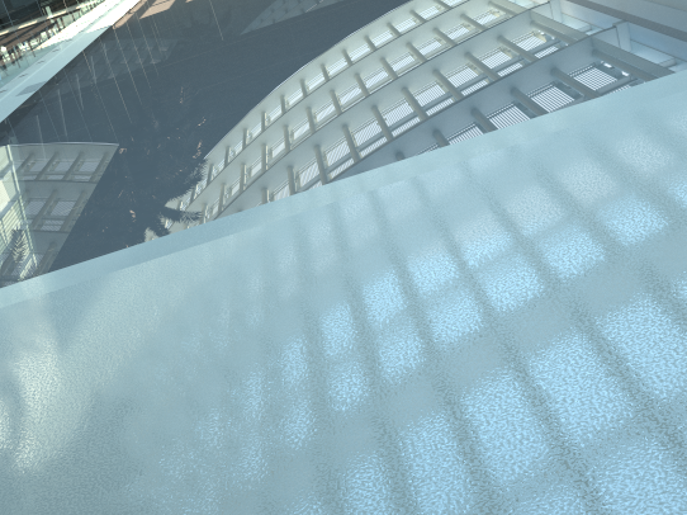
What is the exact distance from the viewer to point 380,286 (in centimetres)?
440

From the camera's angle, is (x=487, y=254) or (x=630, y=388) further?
(x=487, y=254)

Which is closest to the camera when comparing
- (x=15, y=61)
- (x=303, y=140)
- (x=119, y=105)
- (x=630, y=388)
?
(x=630, y=388)

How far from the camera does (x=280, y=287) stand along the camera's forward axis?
4.75m

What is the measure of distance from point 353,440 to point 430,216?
1.99 metres

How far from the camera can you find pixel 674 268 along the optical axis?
3.73 meters

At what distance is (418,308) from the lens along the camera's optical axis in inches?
160

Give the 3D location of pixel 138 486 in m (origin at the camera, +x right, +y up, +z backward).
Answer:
(-0.64, -0.71, -3.36)

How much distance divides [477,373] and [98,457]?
1302 mm

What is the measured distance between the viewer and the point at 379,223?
204 inches

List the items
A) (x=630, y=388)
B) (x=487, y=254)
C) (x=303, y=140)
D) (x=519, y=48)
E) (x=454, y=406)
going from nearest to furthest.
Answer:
1. (x=630, y=388)
2. (x=454, y=406)
3. (x=487, y=254)
4. (x=303, y=140)
5. (x=519, y=48)

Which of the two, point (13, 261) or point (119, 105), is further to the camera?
point (119, 105)

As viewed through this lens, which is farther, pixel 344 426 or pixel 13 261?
pixel 13 261

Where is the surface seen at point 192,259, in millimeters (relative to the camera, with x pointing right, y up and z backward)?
(-762, -13, -5573)

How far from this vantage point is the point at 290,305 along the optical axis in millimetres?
4503

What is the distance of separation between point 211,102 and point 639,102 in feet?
17.7

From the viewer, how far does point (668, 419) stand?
9.33ft

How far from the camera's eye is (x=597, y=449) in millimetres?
2801

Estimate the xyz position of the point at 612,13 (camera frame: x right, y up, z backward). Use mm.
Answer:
(1963, 1756, -8467)

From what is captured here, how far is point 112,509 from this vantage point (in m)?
3.27

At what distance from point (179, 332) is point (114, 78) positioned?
1102 cm

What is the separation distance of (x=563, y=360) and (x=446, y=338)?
0.52 m

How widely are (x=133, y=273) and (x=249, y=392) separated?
2043mm
